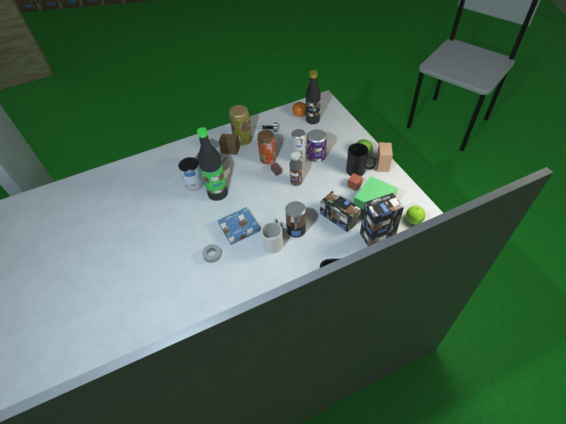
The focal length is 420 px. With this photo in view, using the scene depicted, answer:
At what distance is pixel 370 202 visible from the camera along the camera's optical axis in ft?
4.201

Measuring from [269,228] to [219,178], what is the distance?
0.849ft

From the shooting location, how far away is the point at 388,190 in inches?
56.40

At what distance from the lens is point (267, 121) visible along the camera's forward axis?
5.902 feet

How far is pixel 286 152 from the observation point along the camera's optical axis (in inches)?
65.90

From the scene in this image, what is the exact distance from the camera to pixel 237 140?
5.436 feet

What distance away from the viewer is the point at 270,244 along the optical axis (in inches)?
52.73

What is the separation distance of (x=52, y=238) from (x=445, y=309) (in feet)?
4.597

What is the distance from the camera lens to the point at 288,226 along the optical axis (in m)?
1.381

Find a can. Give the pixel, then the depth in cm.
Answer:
(191,174), 149.7 cm

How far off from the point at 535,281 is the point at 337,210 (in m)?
1.346

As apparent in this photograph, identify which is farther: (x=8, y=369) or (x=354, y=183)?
(x=354, y=183)

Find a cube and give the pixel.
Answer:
(354, 181)

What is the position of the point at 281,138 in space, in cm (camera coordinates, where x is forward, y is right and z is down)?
(172.8, -0.7, -30.2)

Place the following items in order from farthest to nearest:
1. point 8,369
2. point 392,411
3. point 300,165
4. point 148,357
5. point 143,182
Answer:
point 392,411 > point 143,182 > point 300,165 > point 8,369 > point 148,357

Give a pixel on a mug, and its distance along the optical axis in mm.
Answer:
[272,232], 1398 mm

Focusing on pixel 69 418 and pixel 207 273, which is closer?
pixel 69 418

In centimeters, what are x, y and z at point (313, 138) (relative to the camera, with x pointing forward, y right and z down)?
(155.6, 11.2, -27.2)

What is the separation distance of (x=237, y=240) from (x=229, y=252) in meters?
0.049

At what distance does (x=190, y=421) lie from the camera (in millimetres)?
1132
